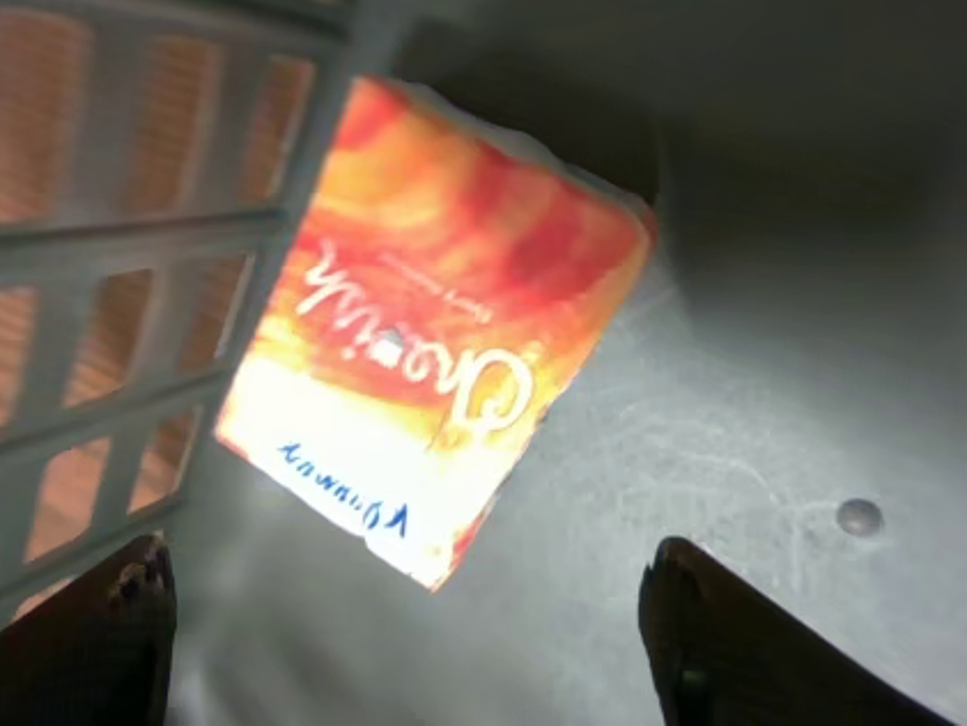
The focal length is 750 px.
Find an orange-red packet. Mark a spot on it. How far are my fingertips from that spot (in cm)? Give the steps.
Where the fingertips would meet: at (400, 578), depth ≈ 9.5 cm
Orange-red packet: at (465, 263), depth ≈ 12.2 cm
Forward = object depth - fingertip depth = 12.2 - 9.5 = 2.7 cm
Right of the fingertips ≈ 1.0 cm
Down from the fingertips ≈ -4.2 cm
Straight-line distance = sqrt(forward^2 + right^2 + down^2) = sqrt(2.7^2 + 1.0^2 + (-4.2)^2) = 5.1 cm
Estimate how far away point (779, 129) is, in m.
0.118
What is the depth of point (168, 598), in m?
0.095
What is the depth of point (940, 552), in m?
0.120
